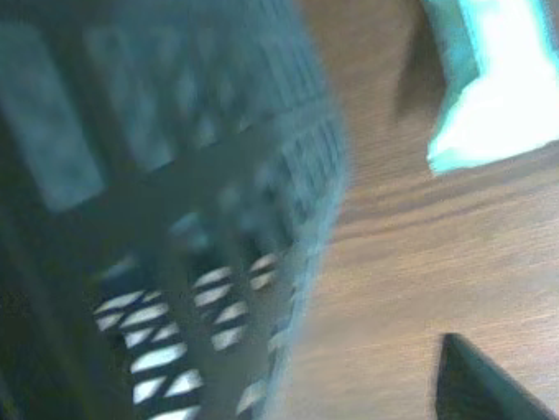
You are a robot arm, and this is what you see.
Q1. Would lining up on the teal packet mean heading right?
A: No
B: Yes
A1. B: Yes

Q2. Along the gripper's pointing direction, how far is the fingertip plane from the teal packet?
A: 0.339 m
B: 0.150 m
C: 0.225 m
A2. B: 0.150 m

